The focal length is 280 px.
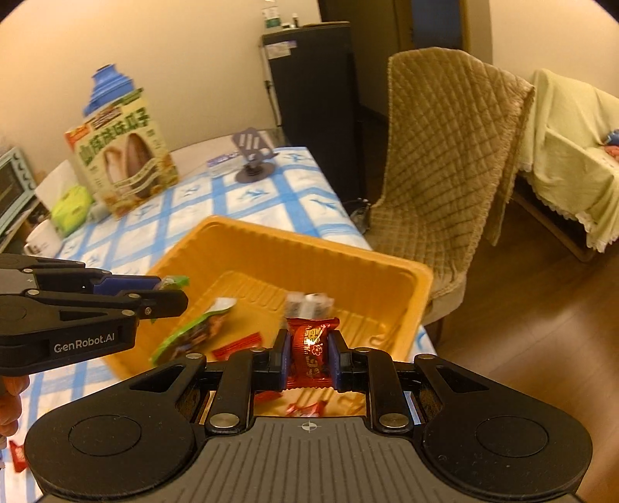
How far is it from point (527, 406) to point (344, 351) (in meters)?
0.069

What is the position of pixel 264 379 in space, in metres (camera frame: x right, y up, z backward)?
(-0.015, -0.036, -0.089)

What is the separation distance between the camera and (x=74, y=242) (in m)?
0.541

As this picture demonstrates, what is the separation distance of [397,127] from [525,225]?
1.225 metres

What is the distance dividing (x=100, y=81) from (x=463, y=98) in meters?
0.848

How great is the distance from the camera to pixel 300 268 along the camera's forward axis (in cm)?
29.6

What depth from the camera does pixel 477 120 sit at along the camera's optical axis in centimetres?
47.7

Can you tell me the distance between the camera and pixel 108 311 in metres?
0.111

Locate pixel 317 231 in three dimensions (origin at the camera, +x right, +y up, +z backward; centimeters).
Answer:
(1.2, 4.9, -38.8)

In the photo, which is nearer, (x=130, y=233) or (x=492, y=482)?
(x=492, y=482)

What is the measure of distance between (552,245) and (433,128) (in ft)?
4.127

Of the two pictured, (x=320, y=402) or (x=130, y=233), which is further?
(x=130, y=233)

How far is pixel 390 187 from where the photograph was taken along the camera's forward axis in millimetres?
888

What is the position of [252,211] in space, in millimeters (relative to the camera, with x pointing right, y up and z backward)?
(-90, 91, -453)

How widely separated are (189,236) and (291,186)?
224 millimetres

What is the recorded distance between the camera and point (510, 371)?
863 millimetres

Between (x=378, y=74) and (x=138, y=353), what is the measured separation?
3049mm

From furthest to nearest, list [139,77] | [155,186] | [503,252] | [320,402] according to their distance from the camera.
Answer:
[503,252] → [139,77] → [155,186] → [320,402]

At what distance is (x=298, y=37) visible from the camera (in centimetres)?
70.9

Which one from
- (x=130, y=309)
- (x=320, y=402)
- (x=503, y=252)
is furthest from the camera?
(x=503, y=252)

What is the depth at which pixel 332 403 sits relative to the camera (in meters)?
0.225

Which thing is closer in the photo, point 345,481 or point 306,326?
point 345,481

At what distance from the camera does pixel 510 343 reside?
0.939 m
